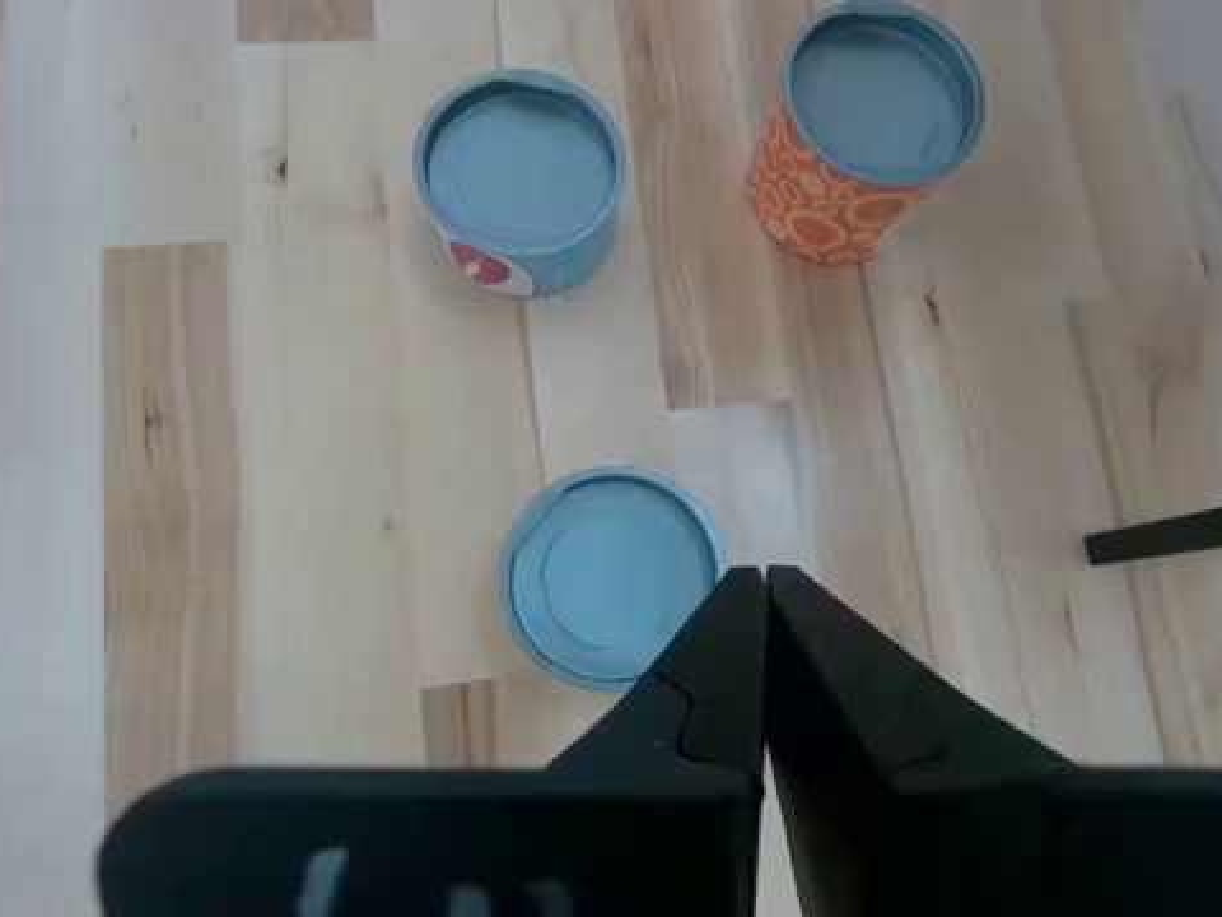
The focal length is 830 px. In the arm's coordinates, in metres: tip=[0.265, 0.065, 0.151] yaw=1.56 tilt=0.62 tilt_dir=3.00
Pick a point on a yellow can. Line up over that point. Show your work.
Yellow can: pixel (612, 574)
Spot straight below the gripper: (671, 651)
Offset right in the picture: about -0.019 m
Offset up in the picture: about 0.021 m
Picture right, in the arm's axes = (cos(yaw), sin(yaw)) = (cos(1.56), sin(1.56)) = (0.011, 1.000)
Picture up, in the arm's axes = (-sin(yaw), cos(yaw)) = (-1.000, 0.011)
Move = offset right * picture right + offset up * picture up = -0.019 * (0.011, 1.000) + 0.021 * (-1.000, 0.011) = (-0.021, -0.019) m
New position = tip + move = (0.265, 0.065) + (-0.021, -0.019) = (0.244, 0.046) m
Length of the move = sqrt((-0.021)^2 + (-0.019)^2) = 0.028 m
Already lined up (within 0.02 m)? 0.028 >= 0.02, so no
